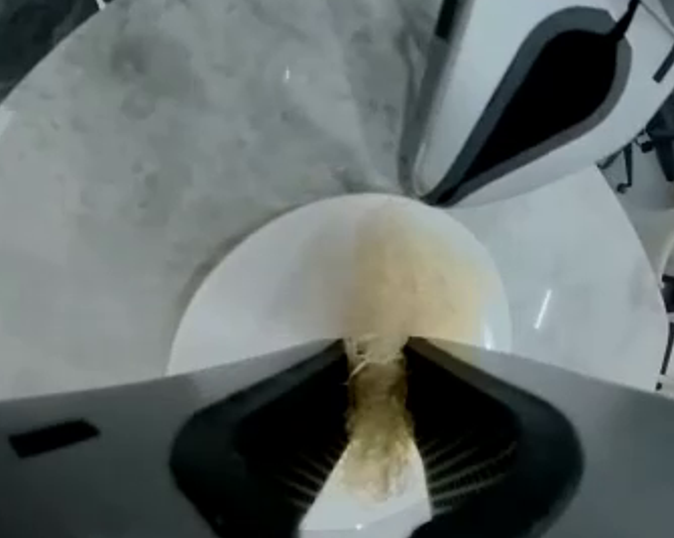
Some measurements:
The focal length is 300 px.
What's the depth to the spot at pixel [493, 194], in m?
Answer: 0.090 metres
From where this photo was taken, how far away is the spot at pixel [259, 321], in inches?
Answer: 4.7 inches
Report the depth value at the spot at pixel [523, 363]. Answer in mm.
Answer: 82 millimetres
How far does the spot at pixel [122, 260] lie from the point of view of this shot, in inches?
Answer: 4.0 inches
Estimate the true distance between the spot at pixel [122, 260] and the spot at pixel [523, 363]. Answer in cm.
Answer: 13.5 centimetres
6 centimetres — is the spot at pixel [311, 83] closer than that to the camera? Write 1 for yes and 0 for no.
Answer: 0
